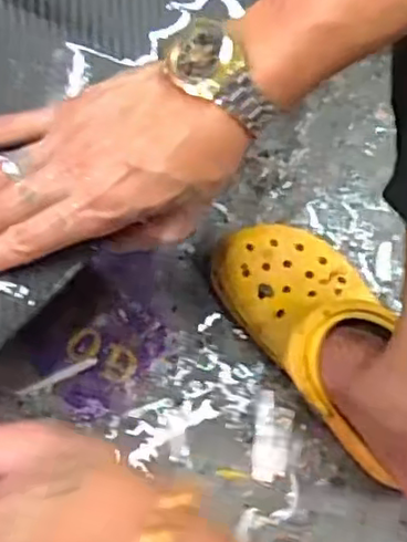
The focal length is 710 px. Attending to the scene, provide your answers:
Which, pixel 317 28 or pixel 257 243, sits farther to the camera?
pixel 257 243

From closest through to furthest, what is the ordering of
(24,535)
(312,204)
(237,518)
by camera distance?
(24,535) → (237,518) → (312,204)

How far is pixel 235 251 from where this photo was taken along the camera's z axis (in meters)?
0.617

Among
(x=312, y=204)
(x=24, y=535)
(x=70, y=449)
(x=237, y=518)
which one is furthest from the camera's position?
(x=312, y=204)

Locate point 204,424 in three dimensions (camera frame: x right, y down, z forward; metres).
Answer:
(0.000, 0.130, 0.620)

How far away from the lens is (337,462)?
618 mm

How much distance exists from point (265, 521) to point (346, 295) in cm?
19.6

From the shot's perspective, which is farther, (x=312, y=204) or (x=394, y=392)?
(x=312, y=204)

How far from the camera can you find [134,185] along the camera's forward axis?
32.6cm

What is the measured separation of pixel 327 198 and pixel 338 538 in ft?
0.989

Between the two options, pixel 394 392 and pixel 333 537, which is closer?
pixel 394 392

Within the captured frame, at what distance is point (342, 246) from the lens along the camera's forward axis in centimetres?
67.5

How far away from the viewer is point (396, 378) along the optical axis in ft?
1.610

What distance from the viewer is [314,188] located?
2.281 feet

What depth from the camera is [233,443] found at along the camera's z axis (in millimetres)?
617

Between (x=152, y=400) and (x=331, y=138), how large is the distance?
31.4 cm

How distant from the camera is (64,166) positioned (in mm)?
330

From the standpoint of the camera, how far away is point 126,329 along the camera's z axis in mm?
643

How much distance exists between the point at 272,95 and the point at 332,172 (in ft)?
1.250

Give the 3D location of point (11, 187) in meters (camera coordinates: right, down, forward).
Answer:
(-0.092, -0.040, 0.335)

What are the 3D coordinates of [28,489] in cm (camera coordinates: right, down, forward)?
(-7.1, 8.8, 29.6)

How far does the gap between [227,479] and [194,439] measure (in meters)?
0.042

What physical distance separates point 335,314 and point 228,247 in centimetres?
11.3
